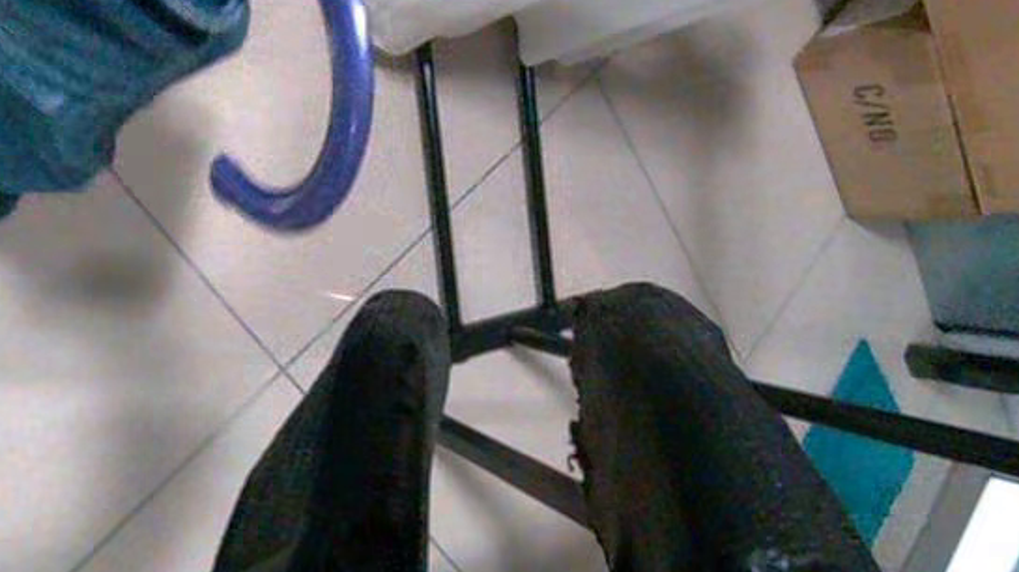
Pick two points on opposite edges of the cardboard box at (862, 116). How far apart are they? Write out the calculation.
Actual size: about 19.6 cm
Edges: (818, 130), (943, 91)
Size in the image = sqrt((943 - 818)^2 + (130 - 91)^2) = 131 px
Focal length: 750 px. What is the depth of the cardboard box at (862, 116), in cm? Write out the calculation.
Depth = focal length * actual size / size in the image = 750 * 19.6 / 131 = 112.2 cm
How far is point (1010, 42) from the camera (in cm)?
93.5
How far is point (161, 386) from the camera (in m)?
0.682
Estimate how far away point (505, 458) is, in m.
0.628
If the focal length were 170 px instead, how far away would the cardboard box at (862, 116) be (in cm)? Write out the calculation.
Depth = focal length * actual size / size in the image = 170 * 19.6 / 131 = 25.4 cm
